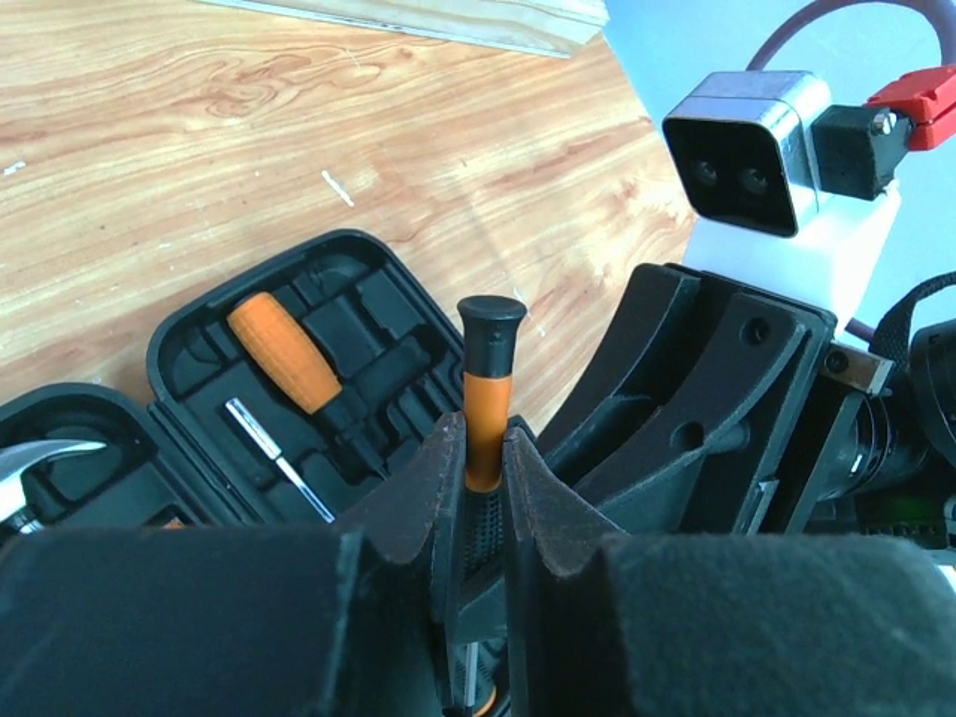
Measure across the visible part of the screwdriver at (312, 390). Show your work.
Physical size ~ 2.3 cm
Edge pixels: (296, 403), (334, 374)
Size in pixels = sqrt((334 - 296)**2 + (403 - 374)**2) = 48 px
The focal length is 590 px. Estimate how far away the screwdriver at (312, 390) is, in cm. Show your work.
Distance from the camera = focal length * physical size / size in pixels = 590 * 2.3 / 48 = 28.3 cm
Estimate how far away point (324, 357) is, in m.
0.299
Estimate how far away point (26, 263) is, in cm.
25.2
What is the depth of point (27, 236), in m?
0.255
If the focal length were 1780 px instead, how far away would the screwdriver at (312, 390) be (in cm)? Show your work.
Distance from the camera = focal length * physical size / size in pixels = 1780 * 2.3 / 48 = 85.3 cm
